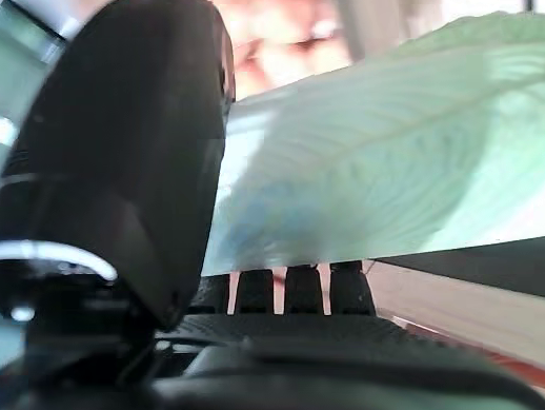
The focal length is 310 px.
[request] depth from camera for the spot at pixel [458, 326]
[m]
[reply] It's 0.192 meters away.
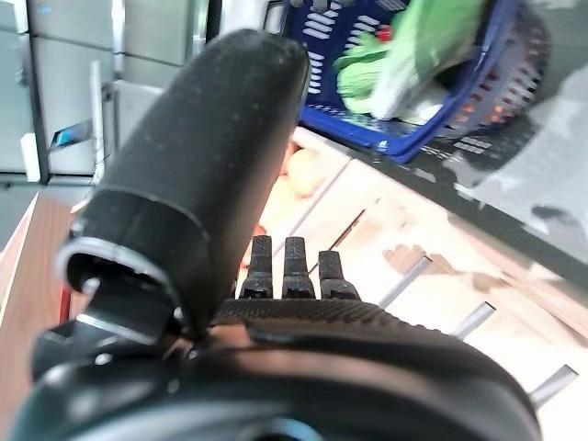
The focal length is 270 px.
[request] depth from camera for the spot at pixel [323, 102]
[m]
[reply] It's 0.692 meters away.
